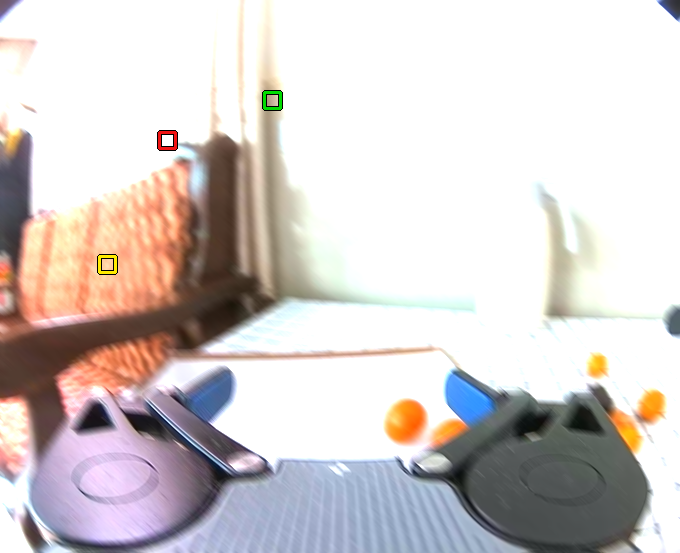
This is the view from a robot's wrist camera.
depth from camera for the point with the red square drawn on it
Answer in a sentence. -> The estimated depth of the point with the red square drawn on it from the camera is 725 mm.
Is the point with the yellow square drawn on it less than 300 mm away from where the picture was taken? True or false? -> False.
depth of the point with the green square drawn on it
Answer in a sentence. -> From the viewpoint of this photo, the point with the green square drawn on it is 692 mm away.
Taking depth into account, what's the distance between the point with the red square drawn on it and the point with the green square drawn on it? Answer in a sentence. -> A string stretched from the point with the red square drawn on it to the point with the green square drawn on it would measure 323 mm.
